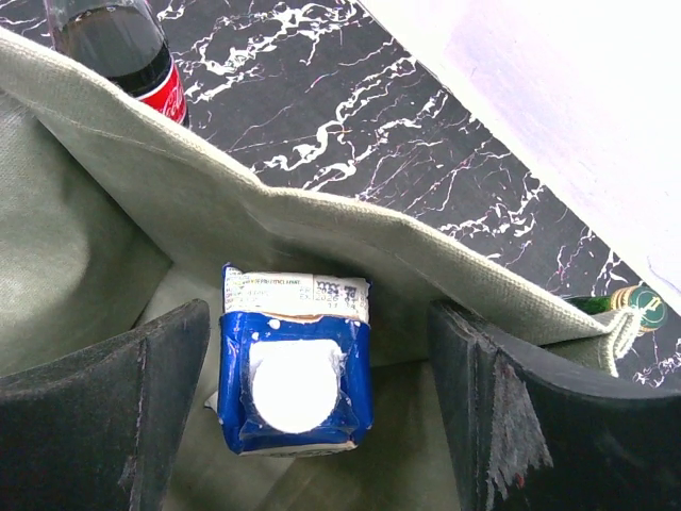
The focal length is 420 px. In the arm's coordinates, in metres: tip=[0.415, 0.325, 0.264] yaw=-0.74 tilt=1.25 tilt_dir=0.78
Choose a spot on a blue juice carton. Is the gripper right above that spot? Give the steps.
Blue juice carton: pixel (294, 389)
Spot straight below the gripper: (315, 311)
Offset right in the picture ≈ -0.008 m
Offset up in the picture ≈ -0.028 m
Picture right, in the arm's axes = (cos(yaw), sin(yaw)) = (cos(-0.74), sin(-0.74)) = (0.738, -0.674)
Picture up, in the arm's axes = (-sin(yaw), cos(yaw)) = (0.674, 0.738)
Move = offset right * picture right + offset up * picture up = -0.008 * (0.738, -0.674) + (-0.028) * (0.674, 0.738) = (-0.025, -0.015) m
New position = tip + move = (0.415, 0.325) + (-0.025, -0.015) = (0.390, 0.310) m
Distance to move = sqrt((-0.025)^2 + (-0.015)^2) = 0.029 m
Lined up (within 0.02 m)? 0.029 >= 0.02, so no
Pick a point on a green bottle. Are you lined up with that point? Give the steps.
Green bottle: pixel (640, 297)
Spot straight below the gripper: (315, 311)
Offset right in the picture ≈ 0.197 m
Offset up in the picture ≈ 0.029 m
Picture right, in the arm's axes = (cos(yaw), sin(yaw)) = (cos(-0.74), sin(-0.74)) = (0.738, -0.674)
Picture up, in the arm's axes = (-sin(yaw), cos(yaw)) = (0.674, 0.738)
Move = offset right * picture right + offset up * picture up = 0.197 * (0.738, -0.674) + 0.029 * (0.674, 0.738) = (0.165, -0.111) m
New position = tip + move = (0.415, 0.325) + (0.165, -0.111) = (0.580, 0.214) m
Distance to move = sqrt(0.165^2 + (-0.111)^2) = 0.199 m
Lined up (within 0.02 m)? 0.199 >= 0.02, so no
